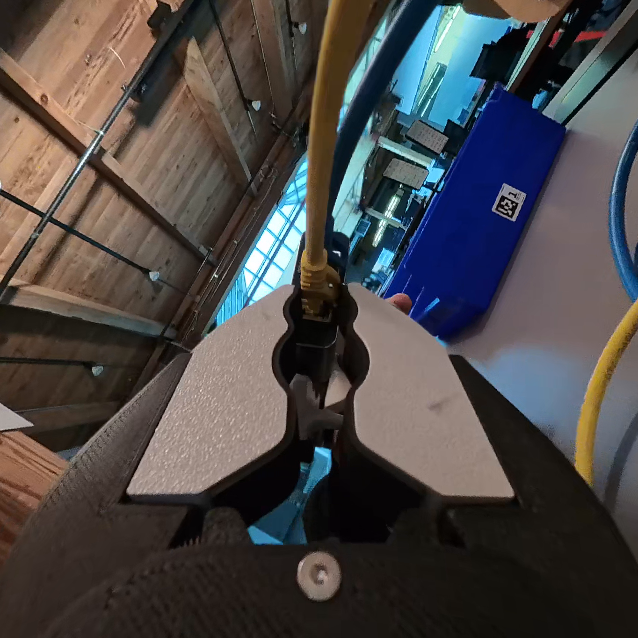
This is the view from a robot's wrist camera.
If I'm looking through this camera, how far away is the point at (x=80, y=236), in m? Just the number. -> 3.34
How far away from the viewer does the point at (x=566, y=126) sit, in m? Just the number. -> 0.48
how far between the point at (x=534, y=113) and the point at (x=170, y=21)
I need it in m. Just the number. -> 3.23
